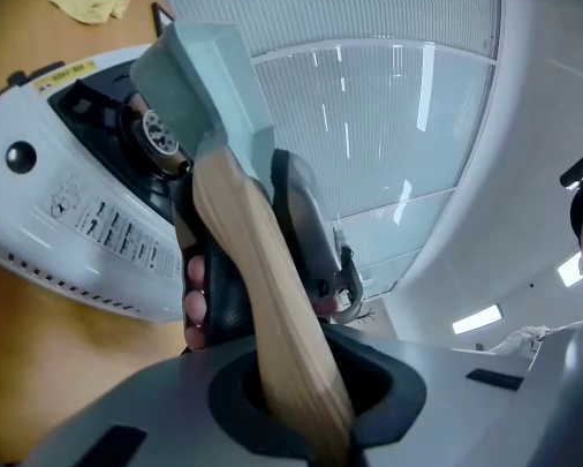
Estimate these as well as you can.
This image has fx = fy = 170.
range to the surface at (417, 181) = 1.098 m
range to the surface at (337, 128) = 0.781 m
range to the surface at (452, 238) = 1.960 m
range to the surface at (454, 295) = 2.168 m
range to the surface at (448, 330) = 2.231 m
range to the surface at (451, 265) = 2.196 m
